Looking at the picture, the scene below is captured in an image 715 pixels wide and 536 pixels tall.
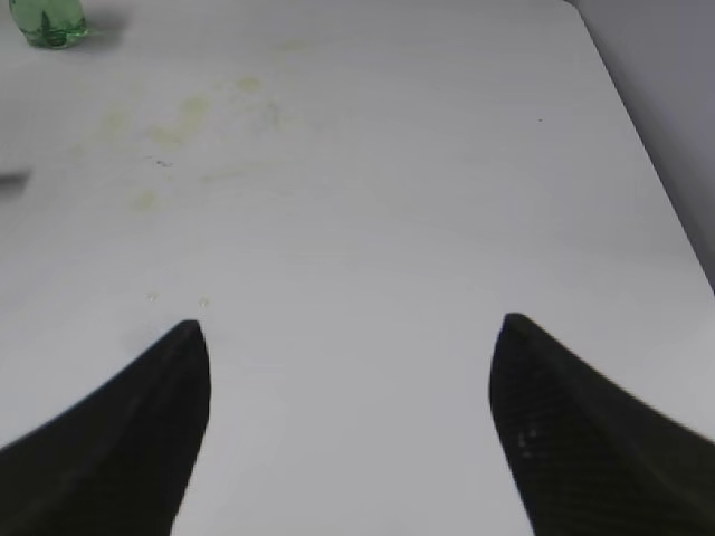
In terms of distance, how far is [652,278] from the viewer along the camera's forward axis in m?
0.39

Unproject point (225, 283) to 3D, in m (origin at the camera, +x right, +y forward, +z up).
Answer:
(-0.091, 0.369, -0.024)

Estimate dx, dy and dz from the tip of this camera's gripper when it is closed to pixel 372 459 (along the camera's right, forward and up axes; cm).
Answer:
(0.8, 18.3, -9.1)

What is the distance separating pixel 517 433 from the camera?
4.24 inches

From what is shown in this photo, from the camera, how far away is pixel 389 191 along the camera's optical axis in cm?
42.9

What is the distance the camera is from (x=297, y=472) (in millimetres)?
298

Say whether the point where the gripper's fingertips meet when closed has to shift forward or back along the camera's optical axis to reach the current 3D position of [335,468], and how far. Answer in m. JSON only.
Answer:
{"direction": "forward", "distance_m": 0.179}

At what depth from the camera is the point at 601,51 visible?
59.0 centimetres

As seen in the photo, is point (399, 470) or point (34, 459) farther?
point (399, 470)

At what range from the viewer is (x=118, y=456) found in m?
0.08

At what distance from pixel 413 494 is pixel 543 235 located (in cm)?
21.1

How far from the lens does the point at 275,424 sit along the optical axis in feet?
1.03

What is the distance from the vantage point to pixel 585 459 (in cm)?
8.1

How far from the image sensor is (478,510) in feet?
0.95

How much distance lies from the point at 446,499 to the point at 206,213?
0.25m

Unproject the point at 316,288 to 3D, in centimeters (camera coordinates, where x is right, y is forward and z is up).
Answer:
(-2.9, 37.0, -2.8)

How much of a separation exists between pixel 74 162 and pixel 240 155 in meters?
0.13

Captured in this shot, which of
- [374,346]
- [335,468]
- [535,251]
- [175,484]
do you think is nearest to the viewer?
[175,484]

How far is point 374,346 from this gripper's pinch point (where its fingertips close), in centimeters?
22.8

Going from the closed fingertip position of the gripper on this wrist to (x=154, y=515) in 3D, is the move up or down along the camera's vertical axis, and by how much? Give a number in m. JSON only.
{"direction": "down", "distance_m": 0.019}

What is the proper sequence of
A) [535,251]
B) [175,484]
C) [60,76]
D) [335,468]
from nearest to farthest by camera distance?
1. [175,484]
2. [335,468]
3. [535,251]
4. [60,76]

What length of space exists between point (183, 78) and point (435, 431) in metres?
0.38

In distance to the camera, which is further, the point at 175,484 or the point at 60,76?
the point at 60,76

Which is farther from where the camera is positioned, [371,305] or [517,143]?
[517,143]

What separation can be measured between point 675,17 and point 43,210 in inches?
21.08

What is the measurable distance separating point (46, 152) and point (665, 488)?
0.48m

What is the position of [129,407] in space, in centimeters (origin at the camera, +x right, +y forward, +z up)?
(-3.5, 8.3, -2.4)
